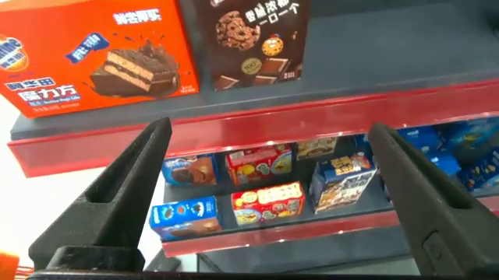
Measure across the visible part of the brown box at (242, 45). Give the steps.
Physical size ≈ 8.5 cm
Opposite edges: (205, 45), (304, 45)
Size in the image = 304 - 205 = 99 px
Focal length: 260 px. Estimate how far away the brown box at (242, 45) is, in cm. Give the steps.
Depth = focal length × physical size / size in the image = 260 × 8.5 / 99 = 22.3 cm
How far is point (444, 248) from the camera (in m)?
0.075
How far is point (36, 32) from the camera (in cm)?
18.4
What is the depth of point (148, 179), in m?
0.100
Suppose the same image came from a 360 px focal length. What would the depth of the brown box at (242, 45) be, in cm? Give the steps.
Depth = focal length × physical size / size in the image = 360 × 8.5 / 99 = 30.9 cm
